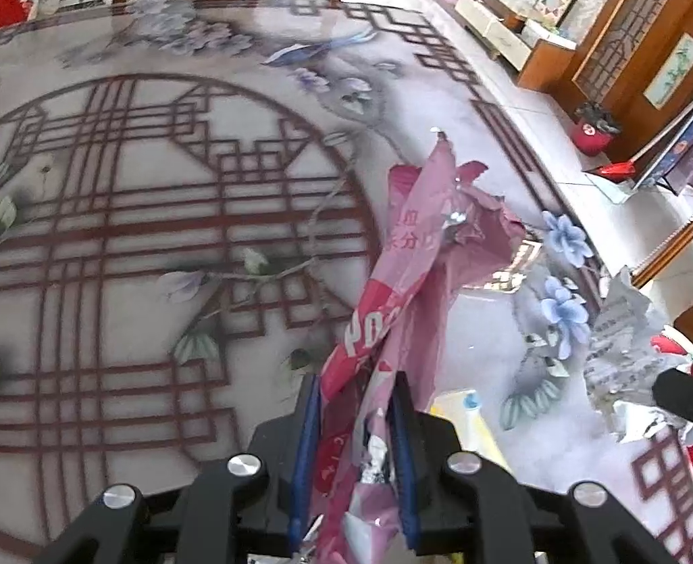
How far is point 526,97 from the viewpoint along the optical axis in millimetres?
2170

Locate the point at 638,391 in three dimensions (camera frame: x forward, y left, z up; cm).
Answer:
(15.2, -13.4, -5.0)

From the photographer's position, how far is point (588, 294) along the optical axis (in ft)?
1.072

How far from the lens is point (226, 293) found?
255 millimetres

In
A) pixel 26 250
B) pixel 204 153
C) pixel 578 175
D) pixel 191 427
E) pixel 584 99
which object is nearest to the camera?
pixel 191 427

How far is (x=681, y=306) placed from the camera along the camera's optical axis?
1560 millimetres

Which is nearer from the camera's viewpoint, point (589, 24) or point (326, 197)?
point (326, 197)

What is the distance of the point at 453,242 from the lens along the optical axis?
112 mm

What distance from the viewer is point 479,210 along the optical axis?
0.110 meters

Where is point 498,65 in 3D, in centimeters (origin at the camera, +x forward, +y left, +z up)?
(234.1, -99.3, 142.0)

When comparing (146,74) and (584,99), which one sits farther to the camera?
(584,99)

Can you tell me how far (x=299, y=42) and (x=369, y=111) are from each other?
0.513 feet

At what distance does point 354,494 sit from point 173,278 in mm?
202

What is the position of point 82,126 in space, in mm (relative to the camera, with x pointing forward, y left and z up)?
(305, 241, 141)

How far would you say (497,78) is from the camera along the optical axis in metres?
2.216

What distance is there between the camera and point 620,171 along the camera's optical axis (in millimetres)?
1743

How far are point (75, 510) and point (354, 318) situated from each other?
19.5cm

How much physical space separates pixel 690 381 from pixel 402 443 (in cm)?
14.5

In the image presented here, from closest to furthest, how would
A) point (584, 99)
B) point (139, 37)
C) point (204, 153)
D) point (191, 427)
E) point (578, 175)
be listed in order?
point (191, 427) < point (204, 153) < point (139, 37) < point (578, 175) < point (584, 99)

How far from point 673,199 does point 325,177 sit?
9.321 feet

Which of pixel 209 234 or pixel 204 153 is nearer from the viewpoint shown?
pixel 209 234

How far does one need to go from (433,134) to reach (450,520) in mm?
388

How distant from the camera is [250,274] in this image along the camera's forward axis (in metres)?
0.266
